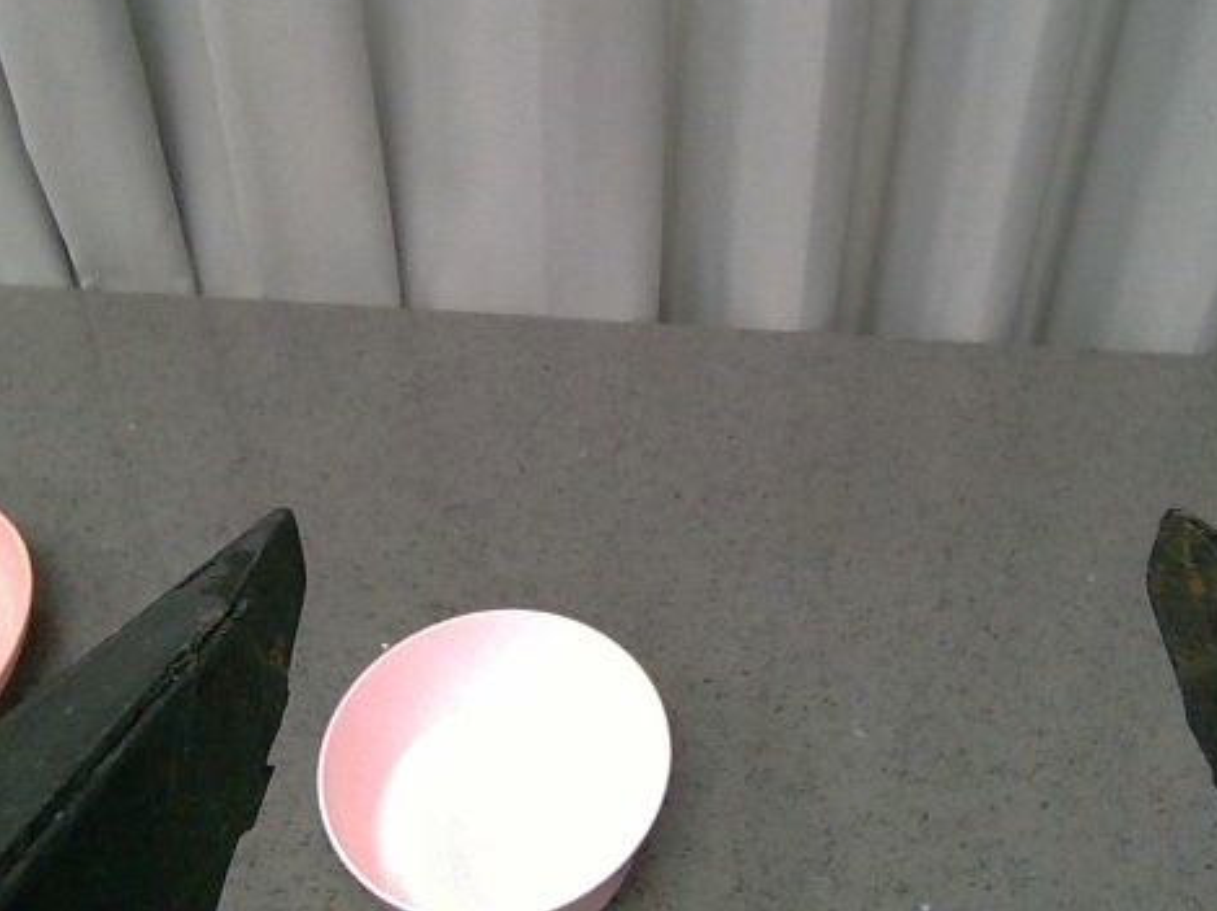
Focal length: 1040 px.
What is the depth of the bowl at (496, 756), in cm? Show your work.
Actual size ≈ 12.4 cm
Edges: (320, 761), (668, 761)
Size in pixels = 668 - 320 = 348 px
Depth = focal length × actual size / size in pixels = 1040 × 12.4 / 348 = 37.1 cm
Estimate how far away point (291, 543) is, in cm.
9.8
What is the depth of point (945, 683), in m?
0.437
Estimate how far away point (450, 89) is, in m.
0.625
